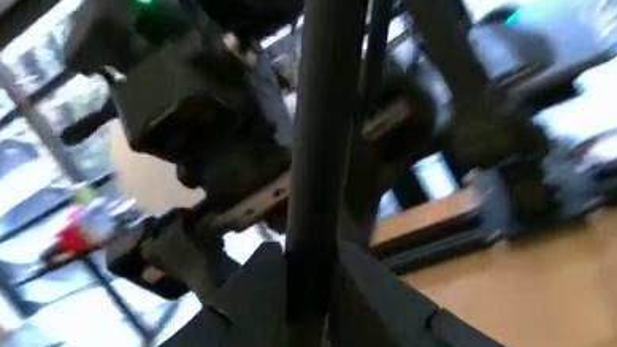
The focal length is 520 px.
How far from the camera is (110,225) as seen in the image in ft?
7.268

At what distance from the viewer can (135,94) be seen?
0.250 metres

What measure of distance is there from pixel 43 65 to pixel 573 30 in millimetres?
3351

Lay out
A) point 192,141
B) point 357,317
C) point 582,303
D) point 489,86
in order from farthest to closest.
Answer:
point 489,86 > point 582,303 > point 192,141 > point 357,317

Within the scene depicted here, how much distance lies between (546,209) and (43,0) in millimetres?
3380

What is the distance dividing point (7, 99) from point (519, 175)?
3.689 meters

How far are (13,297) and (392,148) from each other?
464.2cm

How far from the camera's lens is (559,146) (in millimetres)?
691

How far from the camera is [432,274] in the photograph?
65.3 cm

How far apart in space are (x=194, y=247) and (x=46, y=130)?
12.258 feet

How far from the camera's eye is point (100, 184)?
3.635 meters

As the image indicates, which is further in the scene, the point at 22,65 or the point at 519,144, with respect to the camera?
the point at 22,65

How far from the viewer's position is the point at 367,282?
0.083 metres

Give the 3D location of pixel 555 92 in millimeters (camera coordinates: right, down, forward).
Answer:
(363, -120, 794)

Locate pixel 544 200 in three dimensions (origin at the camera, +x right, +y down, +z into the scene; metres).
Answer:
(0.266, 0.031, 0.609)

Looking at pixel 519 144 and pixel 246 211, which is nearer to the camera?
pixel 246 211

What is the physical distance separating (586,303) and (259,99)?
39.8cm

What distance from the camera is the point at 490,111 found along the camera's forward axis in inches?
22.52

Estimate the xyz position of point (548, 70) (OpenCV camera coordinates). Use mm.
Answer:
(354, -154, 797)

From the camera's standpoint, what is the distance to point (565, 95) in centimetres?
79.8

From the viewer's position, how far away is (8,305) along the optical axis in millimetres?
4056

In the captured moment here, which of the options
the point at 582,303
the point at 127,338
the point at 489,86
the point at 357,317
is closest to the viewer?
the point at 357,317

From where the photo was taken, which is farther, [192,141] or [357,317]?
[192,141]
